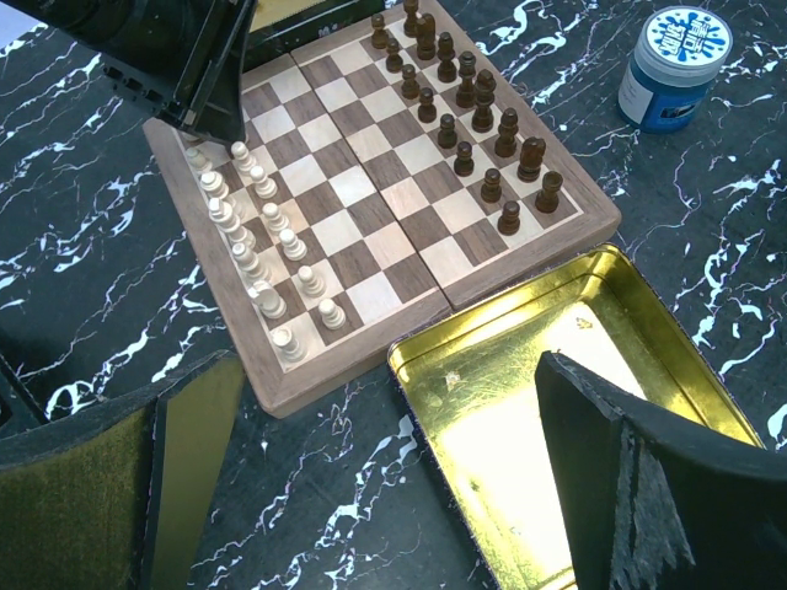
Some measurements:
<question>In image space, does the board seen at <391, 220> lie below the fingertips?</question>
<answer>no</answer>
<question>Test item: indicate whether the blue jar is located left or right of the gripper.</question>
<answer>right</answer>
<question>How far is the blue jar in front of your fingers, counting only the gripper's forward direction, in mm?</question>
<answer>302</answer>
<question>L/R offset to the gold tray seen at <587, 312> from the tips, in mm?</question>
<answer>right: 134</answer>
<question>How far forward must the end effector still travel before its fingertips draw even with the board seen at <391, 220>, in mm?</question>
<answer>218</answer>
